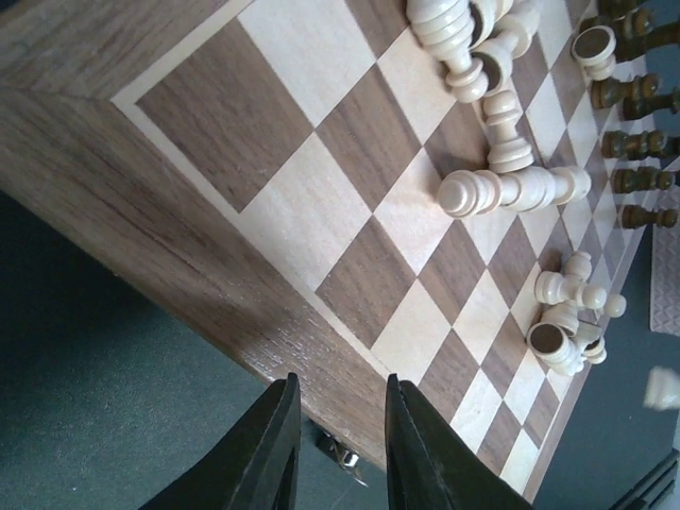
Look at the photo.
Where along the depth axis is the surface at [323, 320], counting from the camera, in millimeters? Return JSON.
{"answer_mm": 117}

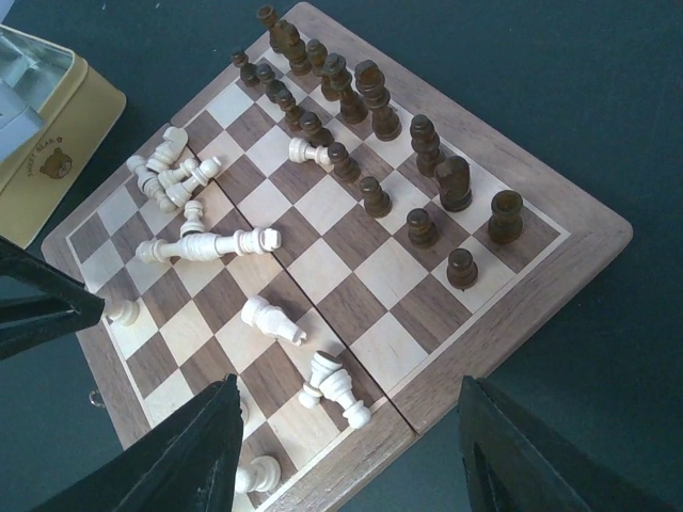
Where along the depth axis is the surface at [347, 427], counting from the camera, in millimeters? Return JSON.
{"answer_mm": 207}

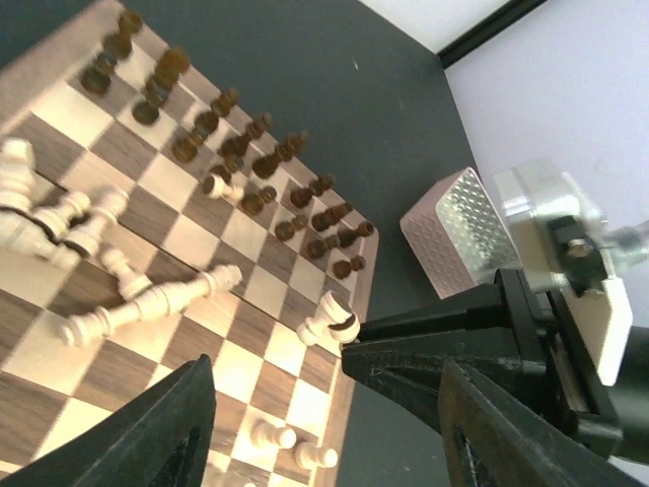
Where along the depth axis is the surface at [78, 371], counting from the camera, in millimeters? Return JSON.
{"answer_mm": 187}

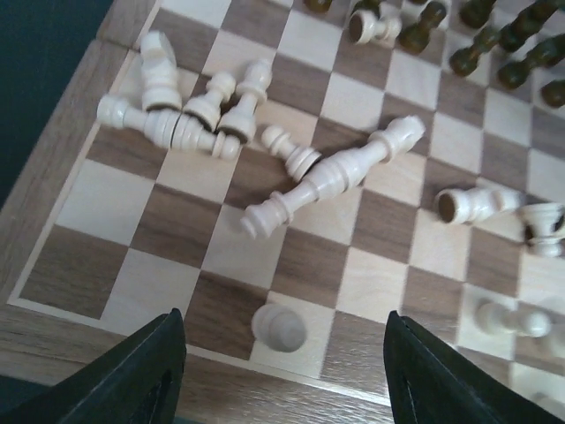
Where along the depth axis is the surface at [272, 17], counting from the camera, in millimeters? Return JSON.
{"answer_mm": 183}

